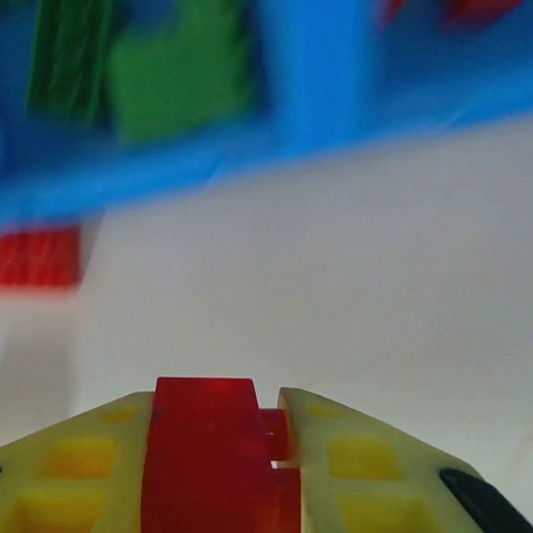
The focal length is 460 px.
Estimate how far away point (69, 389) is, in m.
0.23
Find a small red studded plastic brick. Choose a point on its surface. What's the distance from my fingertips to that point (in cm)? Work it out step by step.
Where the fingertips would meet: at (218, 416), depth ≈ 9.4 cm
Small red studded plastic brick: at (41, 258), depth ≈ 20.7 cm
Ahead = object depth - fingertip depth = 20.7 - 9.4 = 11.3 cm
Right of the fingertips ≈ -7.8 cm
Down from the fingertips ≈ -3.1 cm
Straight-line distance = √(ahead² + right² + down²) = √(11.3² + (-7.8)² + (-3.1)²) = 14.1 cm
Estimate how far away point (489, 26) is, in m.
0.19
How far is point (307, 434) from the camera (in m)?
0.07
